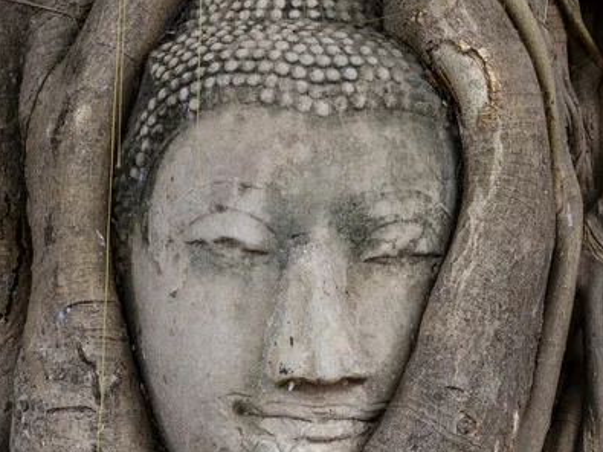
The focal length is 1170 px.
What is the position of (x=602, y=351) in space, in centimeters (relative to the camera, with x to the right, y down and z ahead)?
(61, 26, 240)

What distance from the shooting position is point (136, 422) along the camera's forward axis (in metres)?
2.08

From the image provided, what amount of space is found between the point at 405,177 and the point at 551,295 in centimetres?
37

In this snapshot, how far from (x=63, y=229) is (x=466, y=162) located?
2.42 feet

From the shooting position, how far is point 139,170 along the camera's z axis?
2153 mm

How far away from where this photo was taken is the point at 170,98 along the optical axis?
2.11 meters

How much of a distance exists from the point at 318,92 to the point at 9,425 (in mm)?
918

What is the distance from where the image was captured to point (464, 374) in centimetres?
194

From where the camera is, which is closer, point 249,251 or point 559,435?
point 249,251

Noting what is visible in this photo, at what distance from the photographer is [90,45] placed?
221 cm

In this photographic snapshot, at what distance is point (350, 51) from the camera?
2.08m

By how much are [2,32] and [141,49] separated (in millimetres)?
402

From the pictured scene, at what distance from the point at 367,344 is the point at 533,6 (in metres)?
0.79

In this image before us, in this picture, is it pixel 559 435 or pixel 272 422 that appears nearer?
pixel 272 422

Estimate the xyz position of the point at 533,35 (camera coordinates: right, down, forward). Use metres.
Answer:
(0.42, -0.34, 2.15)

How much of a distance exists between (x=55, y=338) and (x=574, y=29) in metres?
1.25

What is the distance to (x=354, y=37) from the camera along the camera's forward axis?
6.99 ft

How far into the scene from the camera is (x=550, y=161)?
2149 mm

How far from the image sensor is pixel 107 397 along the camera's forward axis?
2057 millimetres

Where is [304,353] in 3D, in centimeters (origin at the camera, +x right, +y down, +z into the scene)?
(0, 21, 190)
